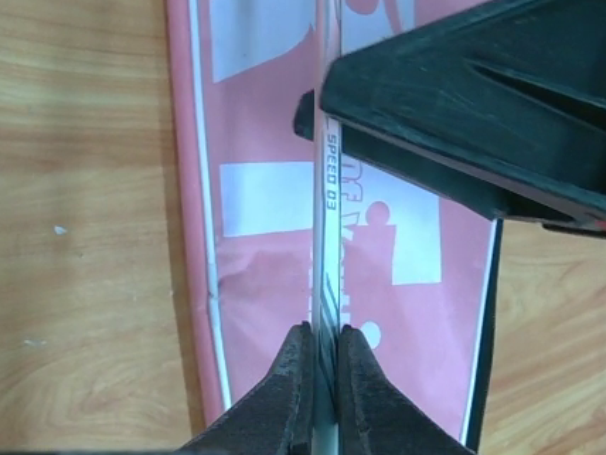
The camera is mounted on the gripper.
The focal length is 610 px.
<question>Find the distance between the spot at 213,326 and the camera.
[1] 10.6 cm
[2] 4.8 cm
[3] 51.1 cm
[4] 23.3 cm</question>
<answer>[4] 23.3 cm</answer>
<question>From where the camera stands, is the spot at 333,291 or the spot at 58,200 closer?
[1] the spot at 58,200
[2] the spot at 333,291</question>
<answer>[2] the spot at 333,291</answer>
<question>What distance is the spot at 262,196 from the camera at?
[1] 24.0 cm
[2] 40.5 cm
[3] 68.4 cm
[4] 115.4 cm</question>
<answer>[1] 24.0 cm</answer>
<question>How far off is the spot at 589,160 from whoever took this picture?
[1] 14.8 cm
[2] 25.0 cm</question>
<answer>[1] 14.8 cm</answer>
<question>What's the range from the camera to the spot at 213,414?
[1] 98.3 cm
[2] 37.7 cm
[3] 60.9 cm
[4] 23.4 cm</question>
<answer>[4] 23.4 cm</answer>
